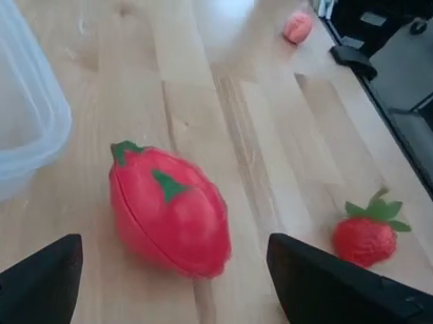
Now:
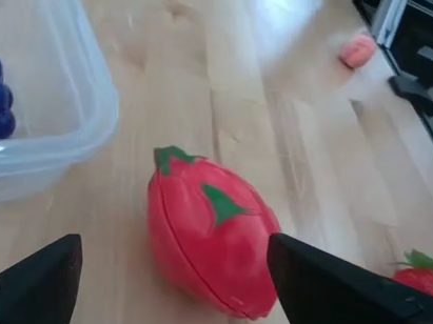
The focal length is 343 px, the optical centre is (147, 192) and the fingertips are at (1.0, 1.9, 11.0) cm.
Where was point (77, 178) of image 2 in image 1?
[46, 177]
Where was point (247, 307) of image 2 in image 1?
[201, 268]
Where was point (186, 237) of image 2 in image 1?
[143, 217]
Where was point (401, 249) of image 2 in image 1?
[342, 204]
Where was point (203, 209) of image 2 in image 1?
[155, 192]
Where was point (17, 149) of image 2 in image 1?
out of view
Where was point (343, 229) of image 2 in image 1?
[291, 193]
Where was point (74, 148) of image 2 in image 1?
[38, 154]
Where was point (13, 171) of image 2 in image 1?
out of view
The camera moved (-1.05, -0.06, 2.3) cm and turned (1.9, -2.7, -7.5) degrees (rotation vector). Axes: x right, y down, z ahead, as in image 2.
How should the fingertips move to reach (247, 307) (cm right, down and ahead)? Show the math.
In image 1: (201, 268)
Lens distortion: small
Corrected for the turn = (201, 268) rotated by (-1.9, 2.7, 7.5) degrees = (207, 288)
Shift in x = 207 − 247 = -40 px
Pixels from centre = 207 − 147 = 60 px
Depth = (focal length × move right − pixels from centre × move ahead) ÷ shift = (343 × (-1.05) − 60 × 2.3) ÷ (-40) = (-360.15 − 138) ÷ (-40) = -498.15 ÷ (-40) = 12.5 cm
Right of the camera = (x − centre x) × depth ÷ focal length = (247 − 147) × 12.5 ÷ 343 = 3.6 cm
Down from the camera = (y − centre y) × depth ÷ focal length = (307 − 192) × 12.5 ÷ 343 = 4.2 cm
Offset = (right, down, depth) − fingertips = (3.6, 4.2, 12.5) − (1.0, 1.9, 11.0) = (2.6, 2.3, 1.5) cm
Between the fingers? no
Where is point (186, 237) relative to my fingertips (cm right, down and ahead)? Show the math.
In image 1: (143, 217)
Lens distortion: small
Corrected for the turn = (143, 217) rotated by (-1.9, 2.7, 7.5) degrees = (155, 229)
Shift in x = 155 − 186 = -31 px
Pixels from centre = 155 − 147 = 8 px
Depth = (focal length × move right − pixels from centre × move ahead) ÷ shift = (343 × (-1.05) − 8 × 2.3) ÷ (-31) = (-360.15 − 18.4) ÷ (-31) = -378.55 ÷ (-31) = 12.2 cm
Right of the camera = (x − centre x) × depth ÷ focal length = (186 − 147) × 12.2 ÷ 343 = 1.4 cm
Down from the camera = (y − centre y) × depth ÷ focal length = (237 − 192) × 12.2 ÷ 343 = 1.6 cm
Offset = (right, down, depth) − fingertips = (1.4, 1.6, 12.2) − (1.0, 1.9, 11.0) = (0.4, -0.3, 1.2) cm
Between the fingers? maybe
